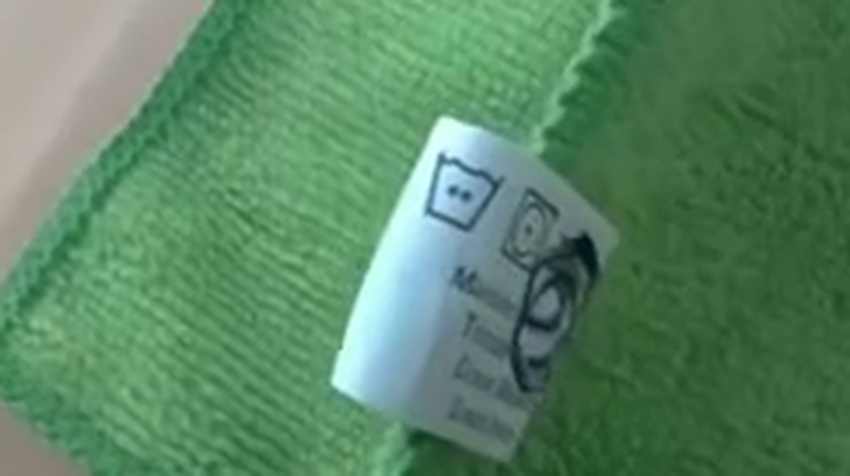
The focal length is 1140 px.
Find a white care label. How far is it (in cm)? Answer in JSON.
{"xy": [473, 288], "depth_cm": 9.1}
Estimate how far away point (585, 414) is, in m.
0.12
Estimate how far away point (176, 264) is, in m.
0.13
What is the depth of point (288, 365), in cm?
12.9
